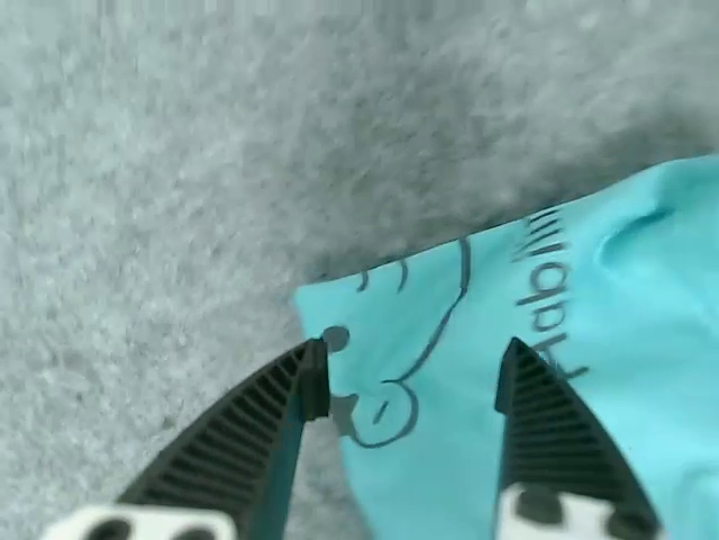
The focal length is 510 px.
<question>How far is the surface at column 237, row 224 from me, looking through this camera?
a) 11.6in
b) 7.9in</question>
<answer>b)</answer>
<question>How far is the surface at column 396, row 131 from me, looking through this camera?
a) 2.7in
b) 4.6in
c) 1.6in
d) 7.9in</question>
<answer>d)</answer>
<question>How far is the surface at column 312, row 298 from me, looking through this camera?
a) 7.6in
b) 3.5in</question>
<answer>a)</answer>
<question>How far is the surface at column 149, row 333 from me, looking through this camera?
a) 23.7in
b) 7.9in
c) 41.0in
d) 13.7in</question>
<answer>b)</answer>
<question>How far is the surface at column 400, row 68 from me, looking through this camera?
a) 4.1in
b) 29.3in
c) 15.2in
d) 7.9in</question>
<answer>d)</answer>
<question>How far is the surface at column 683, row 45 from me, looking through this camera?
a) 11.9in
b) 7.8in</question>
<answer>b)</answer>
